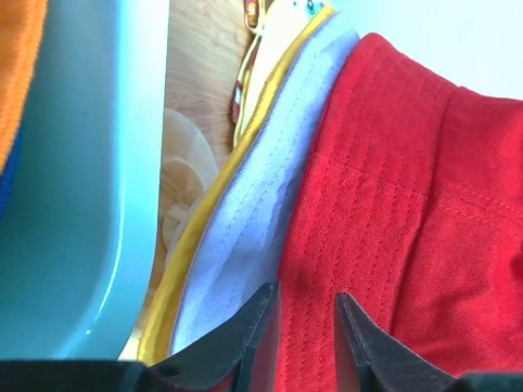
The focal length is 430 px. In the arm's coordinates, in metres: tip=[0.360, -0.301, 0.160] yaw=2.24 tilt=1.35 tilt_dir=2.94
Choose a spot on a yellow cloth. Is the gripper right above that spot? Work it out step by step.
Yellow cloth: at (155, 340)
Where the gripper would land: (230, 287)
Gap right in the picture: about -0.010 m
Gap up in the picture: about -0.022 m
Picture right, in the arm's axes = (cos(yaw), sin(yaw)) = (cos(2.24), sin(2.24)) = (-0.620, 0.784)
Picture up, in the arm's axes = (-sin(yaw), cos(yaw)) = (-0.784, -0.620)
Move = gap right * picture right + gap up * picture up = -0.010 * (-0.620, 0.784) + (-0.022) * (-0.784, -0.620) = (0.023, 0.006) m
Goal = tip + move = (0.360, -0.301) + (0.023, 0.006) = (0.383, -0.295) m
Distance to move = sqrt(0.023^2 + 0.006^2) = 0.024 m
Lined up (within 0.02 m)? 0.024 >= 0.02, so no
